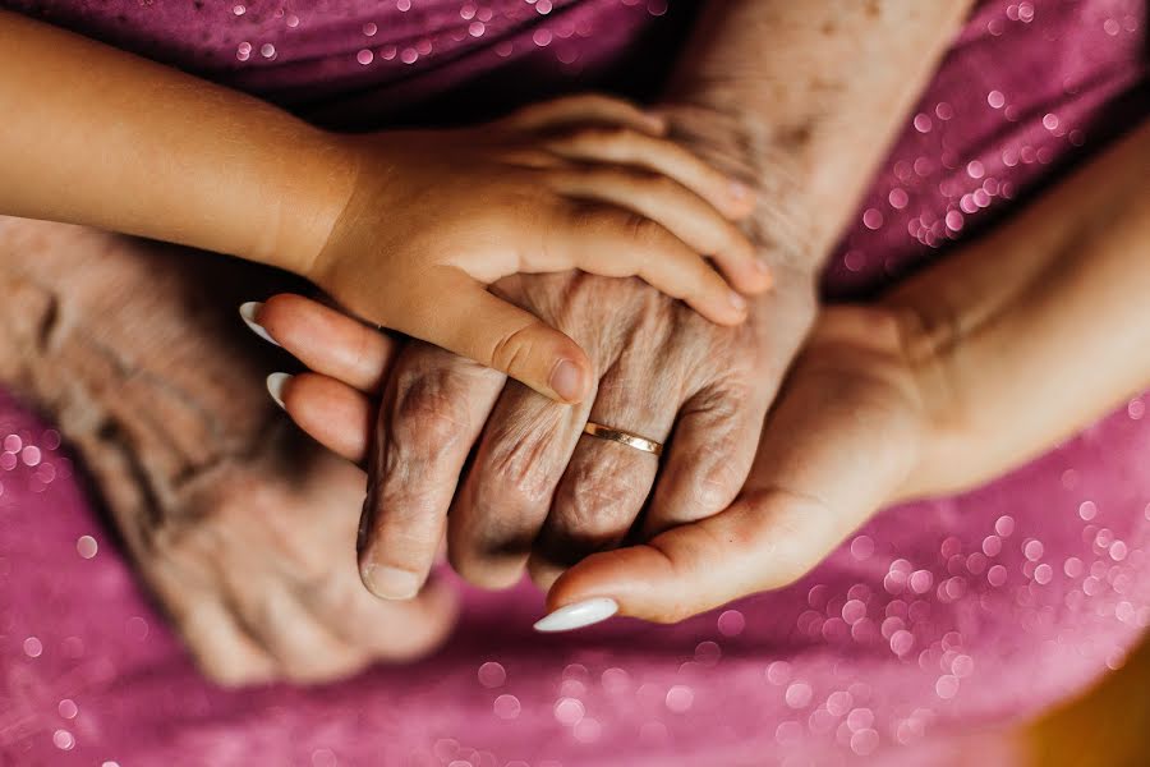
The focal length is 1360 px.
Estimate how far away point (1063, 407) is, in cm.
38.9
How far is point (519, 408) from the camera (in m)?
0.33
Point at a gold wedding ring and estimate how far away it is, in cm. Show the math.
Pixel: (622, 437)
Endpoints: (584, 426), (662, 450)
Size in pixels = √((662 − 584)² + (450 − 426)²) = 82 px
Physical size ≈ 2.0 cm
Depth = focal length × physical size ÷ size in pixels = 1360 × 2.0 ÷ 82 = 33.2 cm
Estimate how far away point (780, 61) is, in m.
0.41
